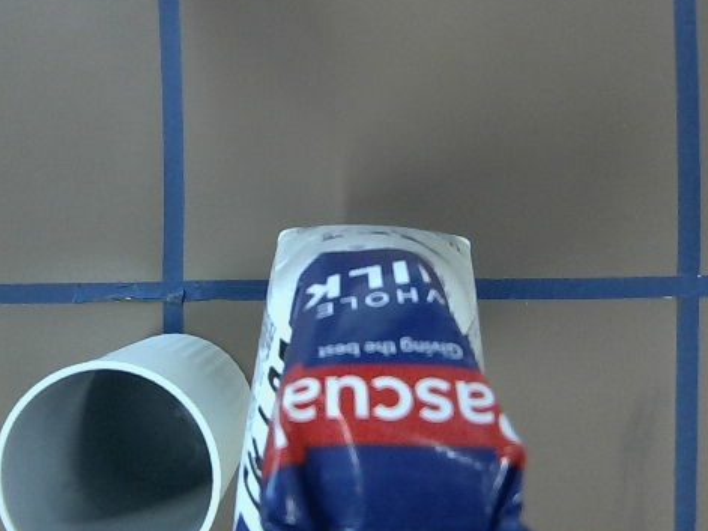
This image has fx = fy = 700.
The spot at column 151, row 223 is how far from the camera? 33.6 cm
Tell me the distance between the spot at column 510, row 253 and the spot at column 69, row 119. 22.3 cm
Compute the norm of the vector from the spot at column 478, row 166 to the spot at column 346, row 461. 22.0 cm
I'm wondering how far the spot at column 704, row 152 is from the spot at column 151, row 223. 26.1 cm
